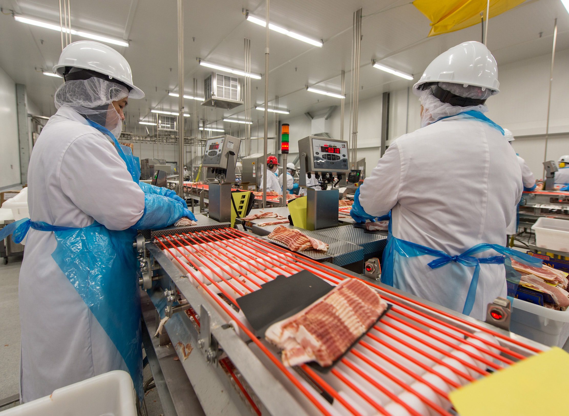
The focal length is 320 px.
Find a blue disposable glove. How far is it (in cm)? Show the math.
Pixel: (161, 212)
Opposite edges: (132, 225), (190, 211)
Apparent size = √((190 − 132)² + (225 − 211)²) = 60 px
Real size ≈ 21.5 cm
Depth = focal length × real size ÷ apparent size = 320 × 21.5 ÷ 60 = 114.7 cm
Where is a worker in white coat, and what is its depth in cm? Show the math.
Pixel: (449, 190)
Opposite edges: (440, 304), (458, 46)
Apparent size = √((458 − 440)² + (304 − 46)²) = 259 px
Real size ≈ 81.9 cm
Depth = focal length × real size ÷ apparent size = 320 × 81.9 ÷ 259 = 101.2 cm
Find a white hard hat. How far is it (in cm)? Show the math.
Pixel: (98, 63)
Opposite edges: (63, 49), (143, 93)
Apparent size = √((143 − 63)² + (93 − 49)²) = 91 px
Real size ≈ 30.4 cm
Depth = focal length × real size ÷ apparent size = 320 × 30.4 ÷ 91 = 106.9 cm
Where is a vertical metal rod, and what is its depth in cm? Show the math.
Pixel: (549, 92)
Opposite edges: (544, 179), (555, 19)
Apparent size = √((555 − 544)² + (179 − 19)²) = 160 px
Real size ≈ 169.6 cm
Depth = focal length × real size ÷ apparent size = 320 × 169.6 ÷ 160 = 339.2 cm
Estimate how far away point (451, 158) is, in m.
0.98
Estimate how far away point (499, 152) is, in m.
0.98
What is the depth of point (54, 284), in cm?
93.6
